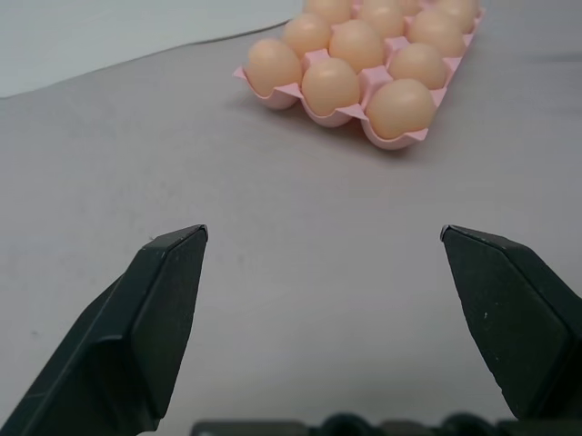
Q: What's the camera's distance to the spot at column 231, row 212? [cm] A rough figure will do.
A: Depth: 20cm.
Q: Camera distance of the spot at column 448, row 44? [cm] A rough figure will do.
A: 26cm or so.
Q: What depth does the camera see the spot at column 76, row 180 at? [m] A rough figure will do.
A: Depth: 0.22m.
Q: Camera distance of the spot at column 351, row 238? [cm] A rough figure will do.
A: I'd say 19cm.
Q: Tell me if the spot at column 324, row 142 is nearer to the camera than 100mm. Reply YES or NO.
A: NO
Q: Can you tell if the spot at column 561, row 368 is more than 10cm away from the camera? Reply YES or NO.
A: NO
